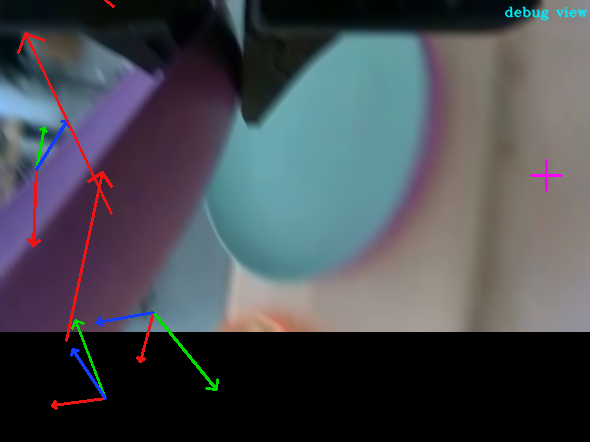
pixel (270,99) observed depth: 87mm.
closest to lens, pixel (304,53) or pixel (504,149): Pixel (304,53).
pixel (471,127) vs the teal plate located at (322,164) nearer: Pixel (471,127).
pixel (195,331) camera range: 1885mm.
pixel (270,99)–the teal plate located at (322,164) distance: 155mm.
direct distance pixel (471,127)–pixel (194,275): 1962mm.
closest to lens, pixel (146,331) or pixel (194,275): Pixel (194,275).
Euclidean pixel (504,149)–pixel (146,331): 2540mm.
